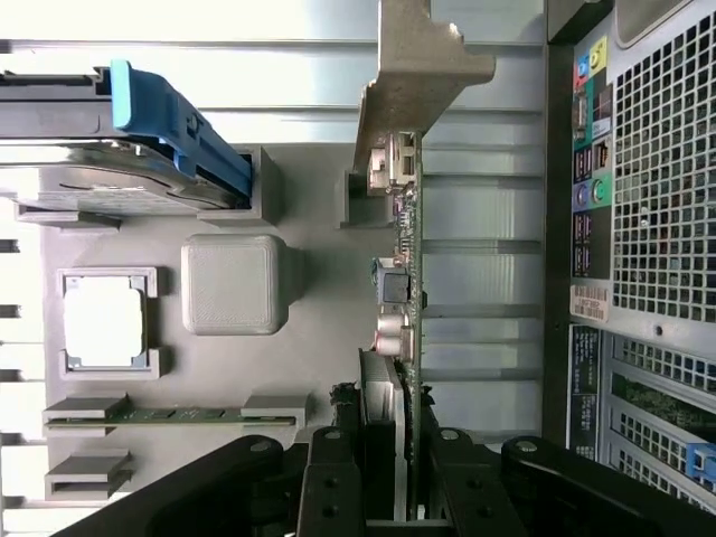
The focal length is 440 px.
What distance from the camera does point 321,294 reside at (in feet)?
0.866

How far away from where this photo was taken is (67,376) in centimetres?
24.9

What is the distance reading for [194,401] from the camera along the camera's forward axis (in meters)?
0.264

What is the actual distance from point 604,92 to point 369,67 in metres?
0.129

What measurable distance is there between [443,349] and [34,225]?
0.263m

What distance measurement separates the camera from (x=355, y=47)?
10.36 inches

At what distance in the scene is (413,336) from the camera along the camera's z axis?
12.4 cm

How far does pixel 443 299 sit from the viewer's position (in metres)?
0.268

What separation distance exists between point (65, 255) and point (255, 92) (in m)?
0.150

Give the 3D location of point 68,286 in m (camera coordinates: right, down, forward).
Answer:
(-0.163, 0.007, 0.247)

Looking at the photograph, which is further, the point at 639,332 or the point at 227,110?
the point at 227,110

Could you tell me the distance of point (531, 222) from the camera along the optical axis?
26.6cm

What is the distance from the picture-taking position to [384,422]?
11.9cm

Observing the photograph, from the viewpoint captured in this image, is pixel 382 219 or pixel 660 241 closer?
pixel 660 241

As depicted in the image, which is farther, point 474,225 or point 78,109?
point 474,225

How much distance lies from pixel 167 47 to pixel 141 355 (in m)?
0.184

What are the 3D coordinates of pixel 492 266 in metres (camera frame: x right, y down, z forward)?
(0.082, -0.004, 0.267)
